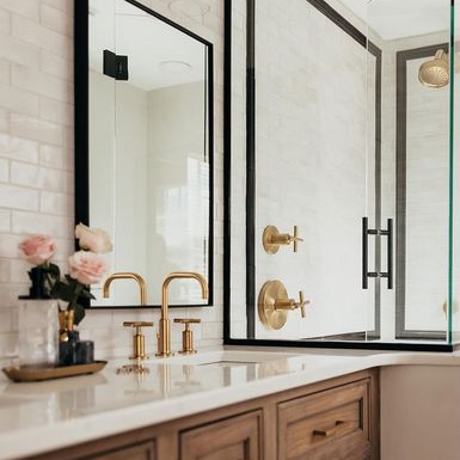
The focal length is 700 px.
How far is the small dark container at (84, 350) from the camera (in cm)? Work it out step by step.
Opposite edges: (84, 339), (84, 364)
Real size ≈ 5.3 cm
Size in pixels = 364 − 339 = 25 px
Depth = focal length × real size ÷ size in pixels = 700 × 5.3 ÷ 25 = 148.4 cm
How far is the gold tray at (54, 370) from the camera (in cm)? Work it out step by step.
Opposite edges: (3, 373), (104, 368)
Real size ≈ 20.2 cm
Size in pixels = √((104 − 3)² + (373 − 368)²) = 101 px
Depth = focal length × real size ÷ size in pixels = 700 × 20.2 ÷ 101 = 140.0 cm
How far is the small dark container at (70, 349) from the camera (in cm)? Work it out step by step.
Opposite edges: (69, 330), (67, 365)
Real size ≈ 7.6 cm
Size in pixels = √((69 − 67)² + (365 − 330)²) = 35 px
Depth = focal length × real size ÷ size in pixels = 700 × 7.6 ÷ 35 = 152.0 cm
